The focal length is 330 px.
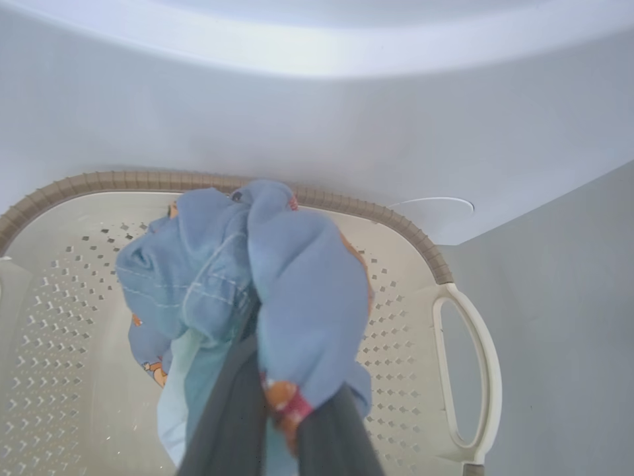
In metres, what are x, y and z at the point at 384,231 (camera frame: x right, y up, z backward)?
(0.046, 0.005, -0.230)

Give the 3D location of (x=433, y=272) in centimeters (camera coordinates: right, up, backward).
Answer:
(7.8, -2.3, -22.7)

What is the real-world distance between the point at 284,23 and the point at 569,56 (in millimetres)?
120

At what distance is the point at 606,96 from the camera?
0.166 metres

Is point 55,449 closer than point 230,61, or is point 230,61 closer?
point 230,61

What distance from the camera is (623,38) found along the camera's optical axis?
130mm

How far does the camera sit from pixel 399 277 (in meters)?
0.246

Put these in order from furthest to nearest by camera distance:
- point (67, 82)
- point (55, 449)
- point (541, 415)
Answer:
point (541, 415)
point (55, 449)
point (67, 82)

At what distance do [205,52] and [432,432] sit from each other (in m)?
0.251

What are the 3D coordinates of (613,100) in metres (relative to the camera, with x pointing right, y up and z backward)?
(0.152, 0.071, -0.169)

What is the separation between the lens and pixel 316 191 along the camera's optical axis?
0.702ft

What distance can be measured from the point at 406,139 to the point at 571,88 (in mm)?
78

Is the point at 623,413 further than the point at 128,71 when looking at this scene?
Yes

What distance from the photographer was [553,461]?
355 millimetres

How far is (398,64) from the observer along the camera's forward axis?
5.39 inches

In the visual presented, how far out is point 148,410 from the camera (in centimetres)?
26.6

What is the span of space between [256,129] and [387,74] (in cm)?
6.5

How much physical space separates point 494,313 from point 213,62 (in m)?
0.404

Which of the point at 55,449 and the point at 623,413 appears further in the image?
the point at 623,413

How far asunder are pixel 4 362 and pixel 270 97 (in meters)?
0.225

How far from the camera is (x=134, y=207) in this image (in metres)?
0.191

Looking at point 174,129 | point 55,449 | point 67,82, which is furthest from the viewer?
point 55,449

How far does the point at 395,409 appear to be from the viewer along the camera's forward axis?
0.813 ft
